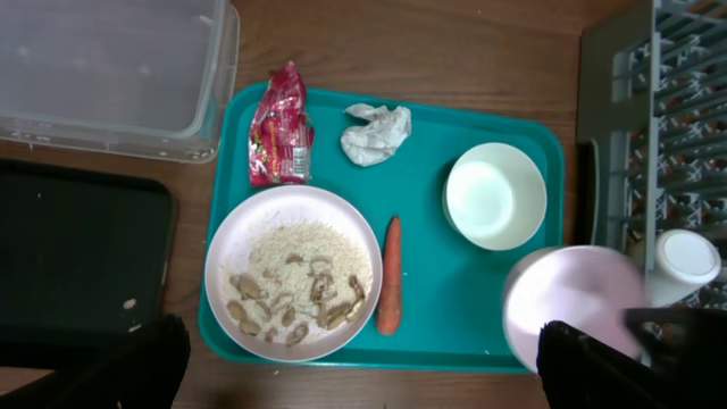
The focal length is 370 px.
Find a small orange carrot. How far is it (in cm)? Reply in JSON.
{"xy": [390, 292], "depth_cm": 40.0}
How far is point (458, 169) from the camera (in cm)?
41.3
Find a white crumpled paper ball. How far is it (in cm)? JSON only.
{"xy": [375, 133], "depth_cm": 39.1}
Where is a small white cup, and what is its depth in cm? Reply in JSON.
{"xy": [685, 264], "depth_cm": 36.1}
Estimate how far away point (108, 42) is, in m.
0.398
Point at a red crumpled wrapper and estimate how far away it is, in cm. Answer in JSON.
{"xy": [281, 125], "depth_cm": 39.8}
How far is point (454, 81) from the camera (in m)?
0.464
